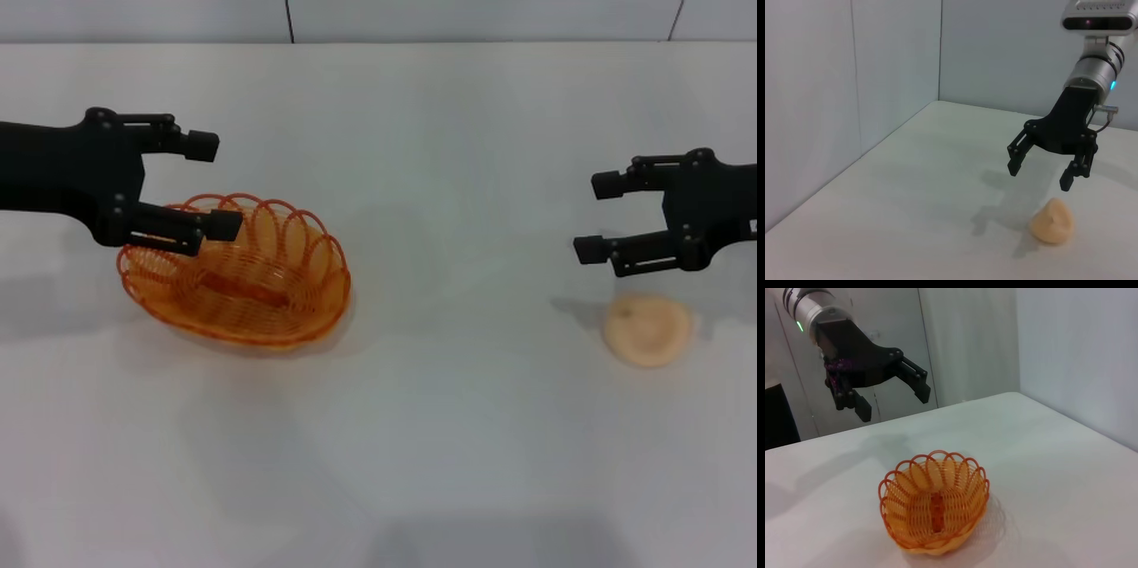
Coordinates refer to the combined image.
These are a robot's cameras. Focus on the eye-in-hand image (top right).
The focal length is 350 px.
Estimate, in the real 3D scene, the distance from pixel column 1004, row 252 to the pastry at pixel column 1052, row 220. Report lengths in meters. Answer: About 0.085 meters, straight-line.
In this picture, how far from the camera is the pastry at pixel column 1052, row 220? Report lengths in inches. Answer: Around 19.6 inches.
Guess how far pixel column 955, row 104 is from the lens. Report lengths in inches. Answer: Somewhere near 38.3 inches.
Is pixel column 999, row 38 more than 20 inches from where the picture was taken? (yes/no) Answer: Yes
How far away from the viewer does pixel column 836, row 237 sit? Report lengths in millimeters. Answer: I'd say 468 millimeters.
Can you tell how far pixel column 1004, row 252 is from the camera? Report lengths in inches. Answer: It's 18.3 inches away.
